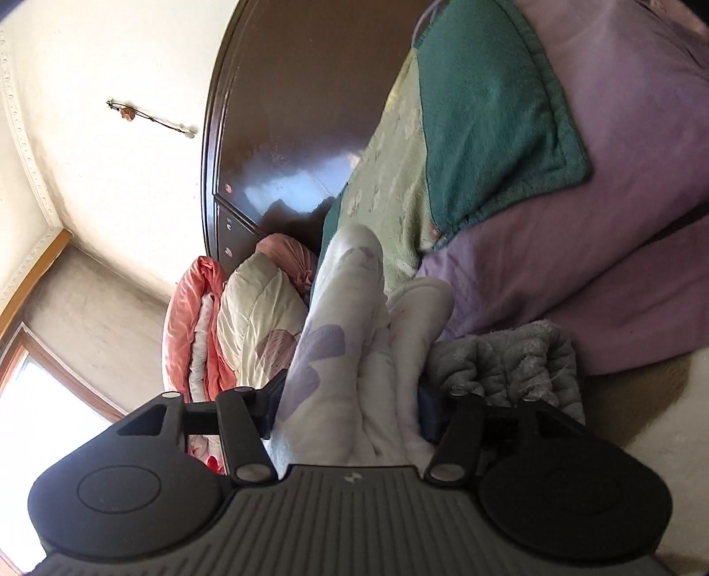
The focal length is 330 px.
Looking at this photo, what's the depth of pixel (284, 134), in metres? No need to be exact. 0.52
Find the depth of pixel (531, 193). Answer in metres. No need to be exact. 0.13
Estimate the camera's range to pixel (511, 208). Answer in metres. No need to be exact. 0.15
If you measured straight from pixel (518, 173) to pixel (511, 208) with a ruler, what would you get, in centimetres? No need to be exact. 2
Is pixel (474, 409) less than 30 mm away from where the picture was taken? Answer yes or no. No
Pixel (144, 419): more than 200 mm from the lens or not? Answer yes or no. No
